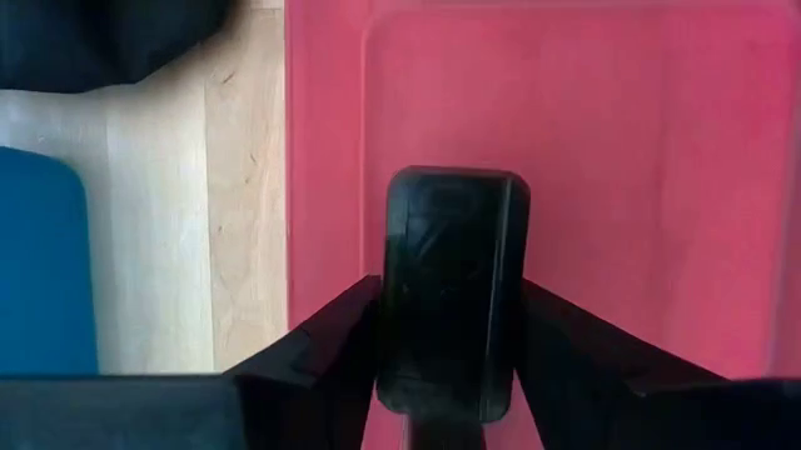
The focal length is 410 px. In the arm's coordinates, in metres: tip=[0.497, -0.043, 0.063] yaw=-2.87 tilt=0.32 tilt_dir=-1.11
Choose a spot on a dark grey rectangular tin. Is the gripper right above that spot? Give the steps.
Dark grey rectangular tin: pixel (452, 290)
Going straight down, the gripper lands at: (440, 299)
Error right in the picture ≈ 0.002 m
Error up in the picture ≈ 0.007 m
Picture right, in the arm's axes = (cos(yaw), sin(yaw)) = (cos(-2.87), sin(-2.87)) = (-0.963, -0.268)
Picture up, in the arm's axes = (-sin(yaw), cos(yaw)) = (0.268, -0.963)
Move = error right · picture right + error up · picture up = 0.002 · (-0.963, -0.268) + 0.007 · (0.268, -0.963) = (0.000, -0.007) m
New position = tip + move = (0.497, -0.043) + (0.000, -0.007) = (0.497, -0.050) m
Length of the move = √(0.000² + (-0.007)²) = 0.007 m
Lined up (within 0.02 m)? 0.007 < 0.02, so yes
